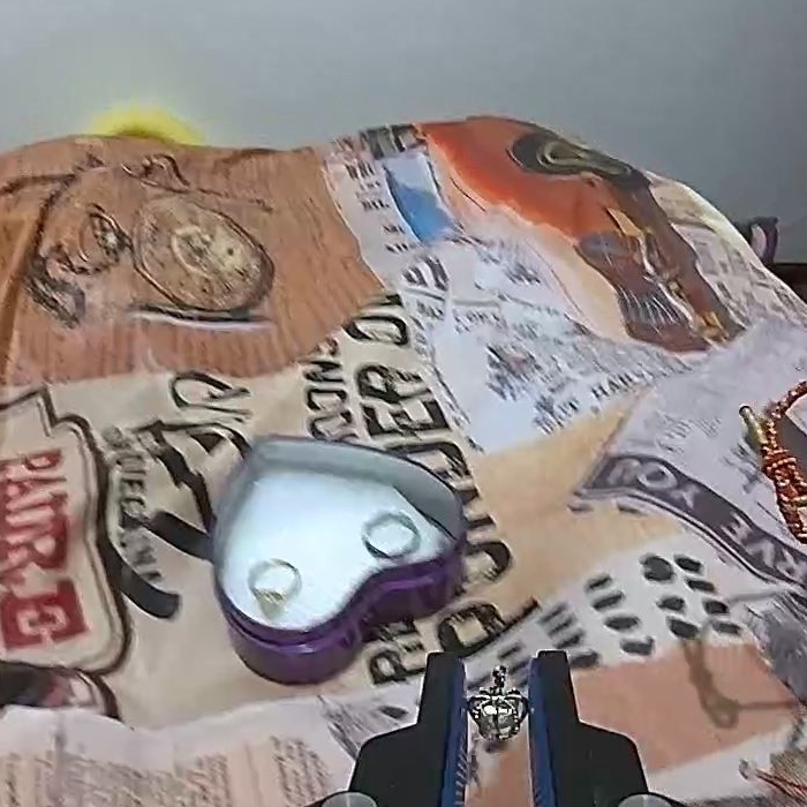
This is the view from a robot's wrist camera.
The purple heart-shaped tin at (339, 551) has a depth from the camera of 0.26 metres.
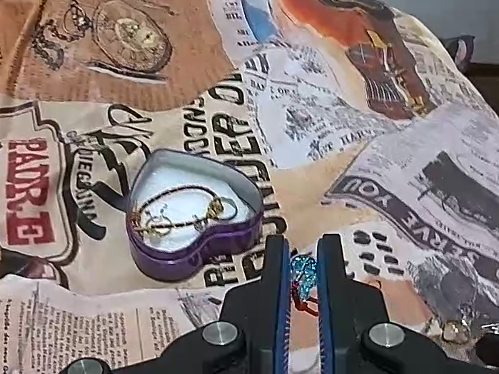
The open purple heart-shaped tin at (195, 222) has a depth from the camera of 0.29 metres.
